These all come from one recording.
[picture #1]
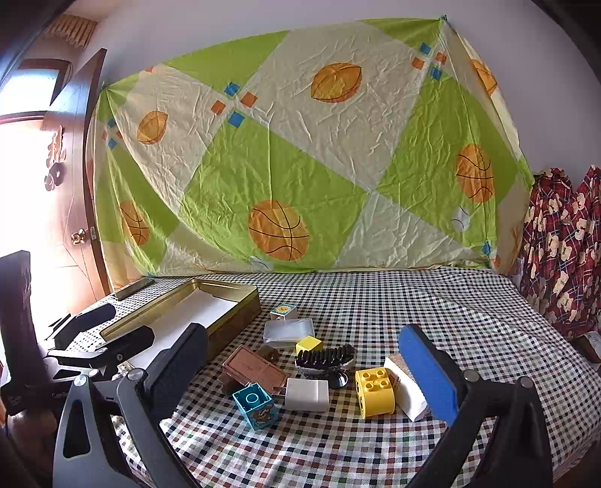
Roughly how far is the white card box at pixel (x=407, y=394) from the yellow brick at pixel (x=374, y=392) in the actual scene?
3.8cm
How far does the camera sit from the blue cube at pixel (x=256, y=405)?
19.4cm
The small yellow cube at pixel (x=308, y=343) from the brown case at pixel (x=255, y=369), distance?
8.3cm
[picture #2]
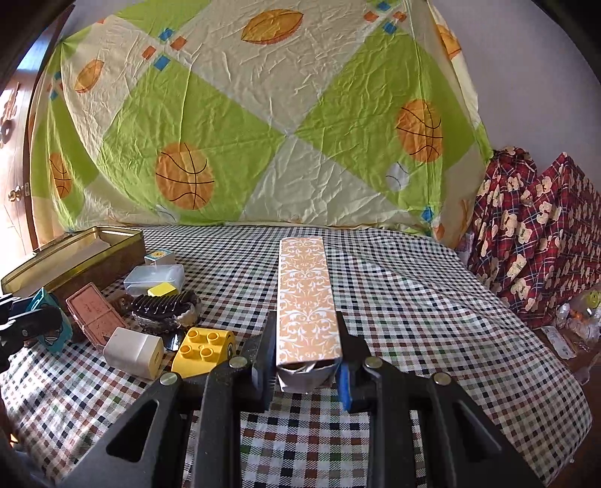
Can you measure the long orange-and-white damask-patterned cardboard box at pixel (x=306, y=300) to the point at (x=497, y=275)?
64.1cm
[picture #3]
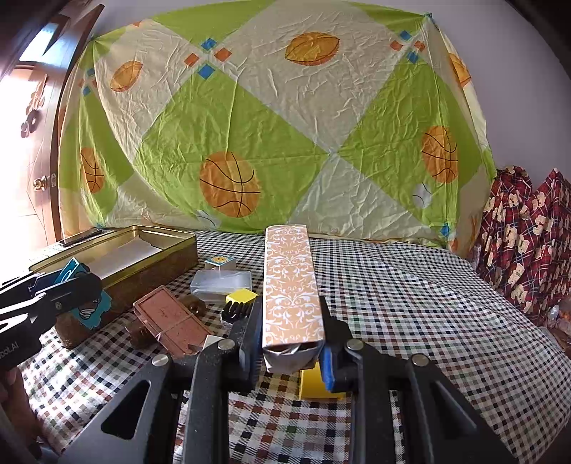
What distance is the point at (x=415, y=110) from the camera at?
41.5cm
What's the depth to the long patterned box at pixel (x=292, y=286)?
9.9cm
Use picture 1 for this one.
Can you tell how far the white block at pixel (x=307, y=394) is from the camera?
21.8cm
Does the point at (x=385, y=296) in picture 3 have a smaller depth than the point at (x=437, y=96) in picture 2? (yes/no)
yes
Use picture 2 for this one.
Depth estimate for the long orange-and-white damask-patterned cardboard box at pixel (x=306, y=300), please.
9.9cm
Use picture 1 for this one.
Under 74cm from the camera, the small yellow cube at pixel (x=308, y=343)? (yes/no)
yes
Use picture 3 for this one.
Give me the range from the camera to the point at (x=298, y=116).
44.0cm
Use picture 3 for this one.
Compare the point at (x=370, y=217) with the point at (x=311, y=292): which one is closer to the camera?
the point at (x=311, y=292)
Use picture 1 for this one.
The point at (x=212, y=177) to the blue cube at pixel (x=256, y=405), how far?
54.6cm
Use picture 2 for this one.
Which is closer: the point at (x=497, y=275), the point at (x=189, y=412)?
the point at (x=189, y=412)
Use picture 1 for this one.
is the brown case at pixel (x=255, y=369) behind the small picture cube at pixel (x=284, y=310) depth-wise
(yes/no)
no
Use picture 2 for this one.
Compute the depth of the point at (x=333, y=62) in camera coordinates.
36.7cm
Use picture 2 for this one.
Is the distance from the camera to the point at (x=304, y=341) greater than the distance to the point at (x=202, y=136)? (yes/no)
no
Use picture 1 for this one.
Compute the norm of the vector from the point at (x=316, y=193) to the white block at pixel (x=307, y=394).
44.1cm
